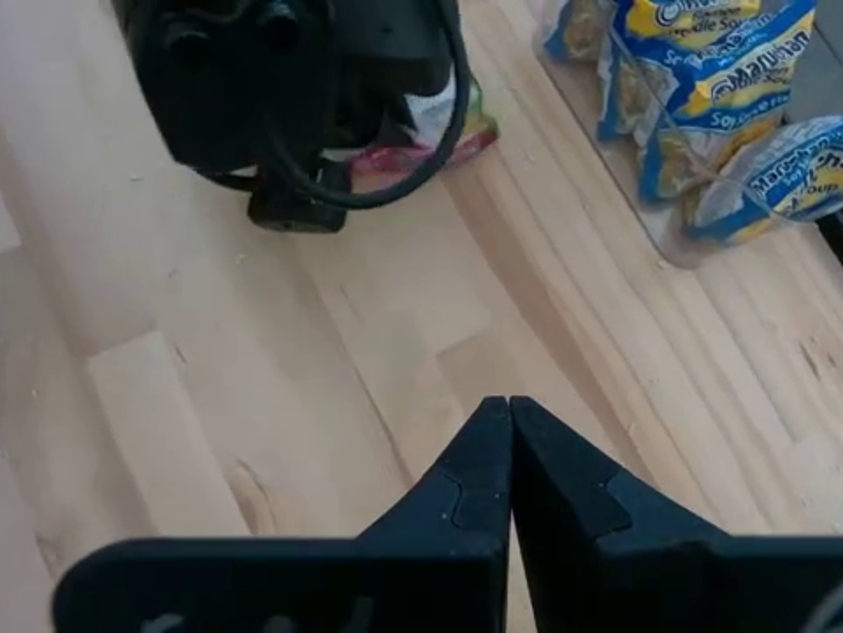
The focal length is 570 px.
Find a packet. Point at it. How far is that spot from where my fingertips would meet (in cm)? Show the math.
Where the fingertips would meet: at (514, 417), depth ≈ 10.9 cm
Packet: at (817, 166), depth ≈ 36.6 cm
Forward = object depth - fingertip depth = 36.6 - 10.9 = 25.7 cm
Right of the fingertips ≈ 22.2 cm
Down from the fingertips ≈ -11.9 cm
Distance = √(forward² + right² + down²) = √(25.7² + 22.2² + (-11.9)²) = 36.0 cm
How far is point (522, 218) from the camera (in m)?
0.41
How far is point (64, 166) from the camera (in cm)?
34.2
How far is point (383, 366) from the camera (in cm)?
35.3
